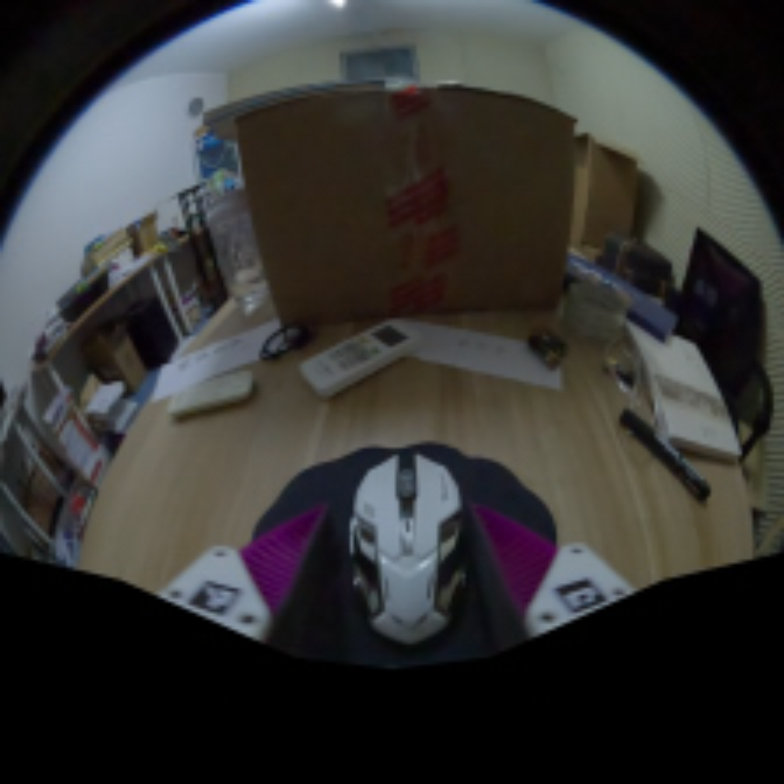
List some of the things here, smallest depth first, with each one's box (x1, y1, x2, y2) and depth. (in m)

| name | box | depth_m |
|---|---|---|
| cardboard box | [234, 88, 574, 326] | 0.295 |
| white remote control | [168, 371, 252, 420] | 0.308 |
| white remote control | [301, 322, 420, 399] | 0.320 |
| white paper sheet | [406, 322, 560, 388] | 0.341 |
| clear plastic container | [206, 189, 266, 315] | 0.373 |
| black cable | [259, 326, 312, 360] | 0.376 |
| white paper sheet | [154, 322, 280, 402] | 0.388 |

